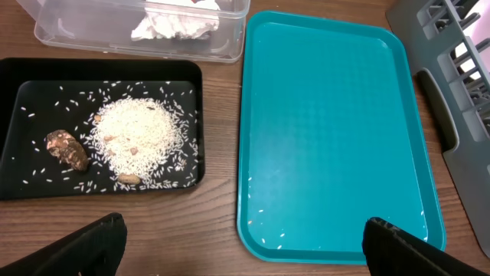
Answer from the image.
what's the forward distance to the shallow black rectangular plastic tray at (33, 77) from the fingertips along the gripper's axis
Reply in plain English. 277 mm along the approach axis.
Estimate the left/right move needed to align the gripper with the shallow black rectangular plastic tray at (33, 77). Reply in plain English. My estimate is 298 mm left.
